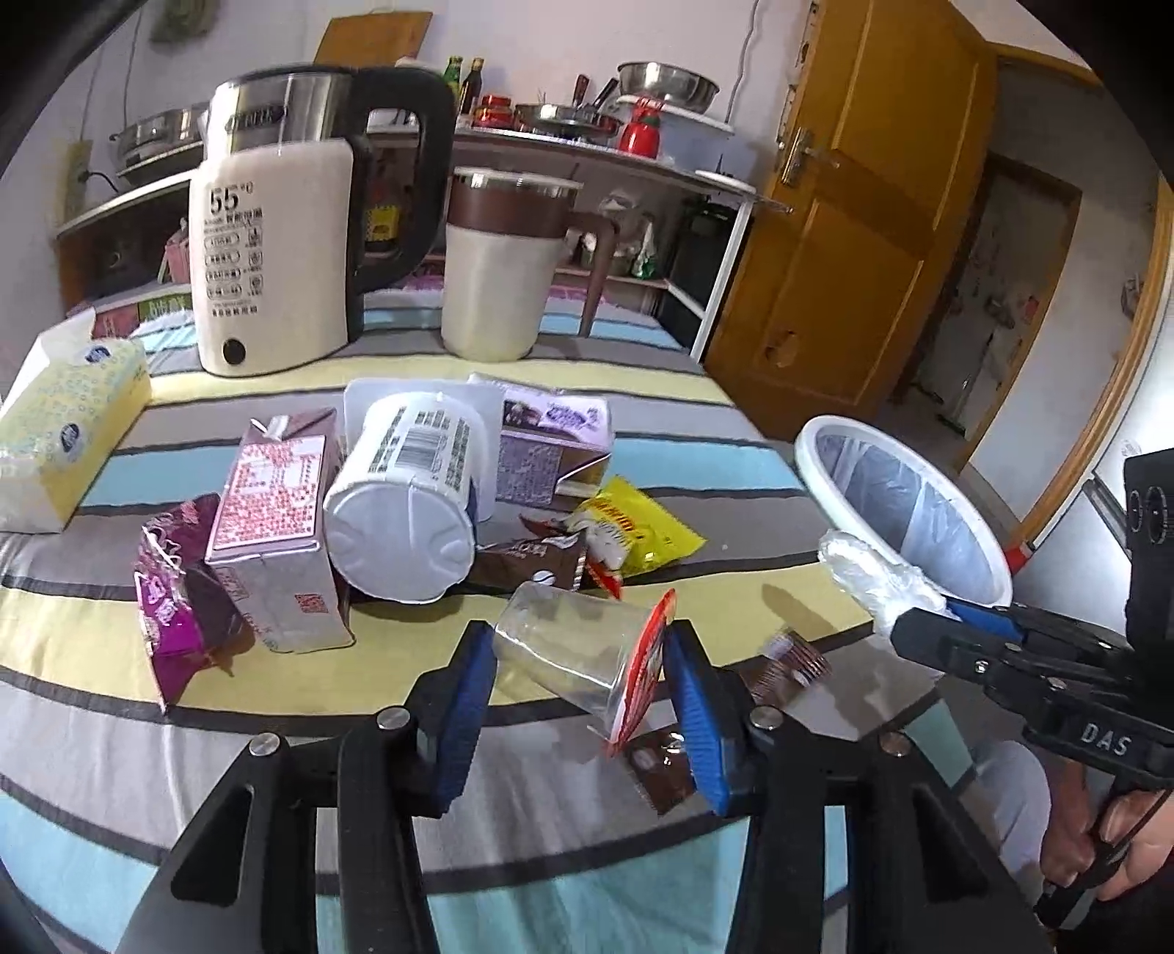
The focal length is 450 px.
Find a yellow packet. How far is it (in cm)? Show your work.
Pixel: (633, 534)
Opposite edges: (587, 500), (668, 563)
Span in the image = sqrt((668 - 587)^2 + (563 - 500)^2) = 103 px
Actual span ≈ 4.1 cm
Distance from the camera = focal length * actual span / span in the image = 450 * 4.1 / 103 = 17.9 cm
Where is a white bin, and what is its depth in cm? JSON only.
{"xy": [878, 492], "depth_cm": 41.4}
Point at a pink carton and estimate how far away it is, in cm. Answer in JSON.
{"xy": [266, 548], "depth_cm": 9.8}
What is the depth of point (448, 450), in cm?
13.2
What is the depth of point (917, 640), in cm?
12.4
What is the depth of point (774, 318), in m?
1.13
